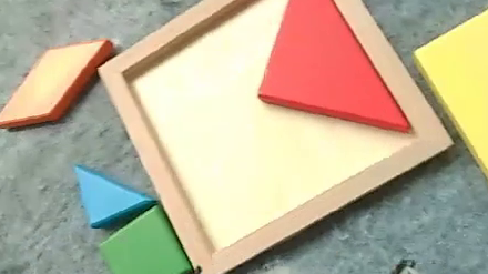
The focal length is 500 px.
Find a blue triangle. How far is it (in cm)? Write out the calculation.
Pixel: (105, 198)
Edge pixels: (95, 228), (116, 182)
Apparent span = √((116 − 95)² + (228 − 182)²) = 51 px
Actual span ≈ 2.4 cm
Distance = focal length × actual span ÷ apparent span = 500 × 2.4 ÷ 51 = 23.5 cm
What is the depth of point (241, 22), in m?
0.239
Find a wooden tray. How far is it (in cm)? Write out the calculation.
Pixel: (154, 170)
Edge pixels: (146, 171), (385, 37)
Apparent span = √((385 − 146)² + (171 − 37)²) = 274 px
Actual span ≈ 12.1 cm
Distance = focal length × actual span ÷ apparent span = 500 × 12.1 ÷ 274 = 22.1 cm
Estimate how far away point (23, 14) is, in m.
0.276
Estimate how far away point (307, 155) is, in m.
0.224
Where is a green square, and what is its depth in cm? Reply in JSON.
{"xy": [143, 254], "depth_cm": 23.1}
